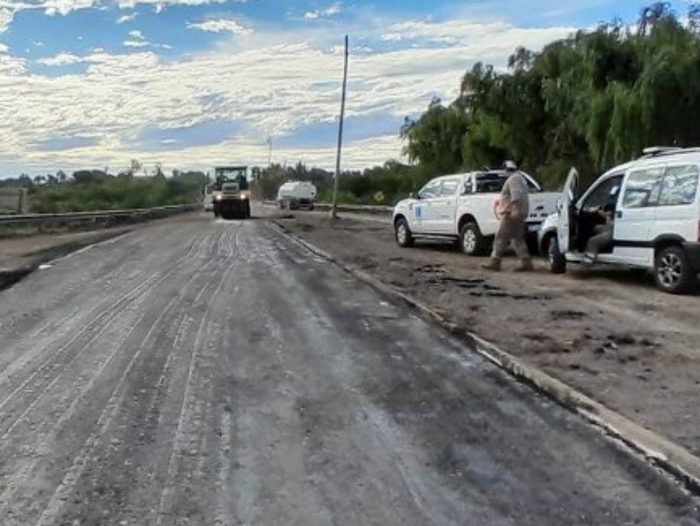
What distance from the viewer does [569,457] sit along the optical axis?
5.84 m

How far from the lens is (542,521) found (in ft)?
15.4

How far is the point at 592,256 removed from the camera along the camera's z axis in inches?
605

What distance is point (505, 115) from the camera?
38.2 m

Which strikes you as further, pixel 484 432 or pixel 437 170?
pixel 437 170

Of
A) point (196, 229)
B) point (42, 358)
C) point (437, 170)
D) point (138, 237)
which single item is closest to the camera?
point (42, 358)

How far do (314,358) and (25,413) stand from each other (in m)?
3.11

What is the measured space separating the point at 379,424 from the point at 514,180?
10715mm

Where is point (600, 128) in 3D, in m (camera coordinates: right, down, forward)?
(7.55, -4.08, 28.58)

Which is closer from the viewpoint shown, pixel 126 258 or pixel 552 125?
pixel 126 258

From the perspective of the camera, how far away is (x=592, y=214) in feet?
51.4

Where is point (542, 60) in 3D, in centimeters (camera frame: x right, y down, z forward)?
(720, -766, 3537)

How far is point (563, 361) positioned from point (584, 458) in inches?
117

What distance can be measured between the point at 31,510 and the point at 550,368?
207 inches

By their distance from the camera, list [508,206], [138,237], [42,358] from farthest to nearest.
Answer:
[138,237]
[508,206]
[42,358]

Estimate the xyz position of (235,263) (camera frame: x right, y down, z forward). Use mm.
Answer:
(-2445, 0, 18925)

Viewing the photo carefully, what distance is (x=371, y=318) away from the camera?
11378mm

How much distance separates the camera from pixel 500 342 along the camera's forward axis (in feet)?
31.9

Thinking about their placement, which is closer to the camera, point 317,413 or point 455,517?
point 455,517

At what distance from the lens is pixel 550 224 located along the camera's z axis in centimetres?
1681

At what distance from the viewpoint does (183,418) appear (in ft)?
20.8

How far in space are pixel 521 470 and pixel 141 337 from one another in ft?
16.9

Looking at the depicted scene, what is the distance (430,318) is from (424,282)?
13.3 feet
